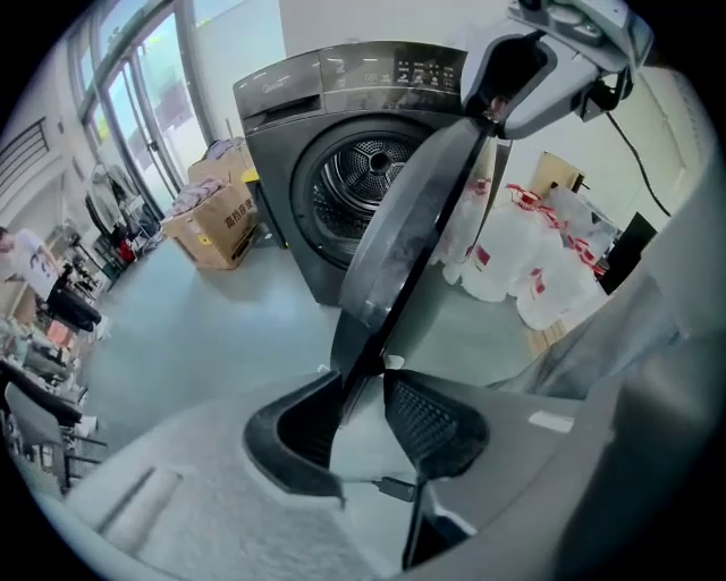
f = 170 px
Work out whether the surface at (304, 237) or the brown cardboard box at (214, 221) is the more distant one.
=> The brown cardboard box at (214, 221).
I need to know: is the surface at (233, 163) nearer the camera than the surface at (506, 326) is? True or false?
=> False.
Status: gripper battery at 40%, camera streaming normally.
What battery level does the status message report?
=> 40%
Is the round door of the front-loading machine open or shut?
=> Open
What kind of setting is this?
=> It is a cluttered indoor room with white walls and a smooth grey-green floor.
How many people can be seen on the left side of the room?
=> There is one person.
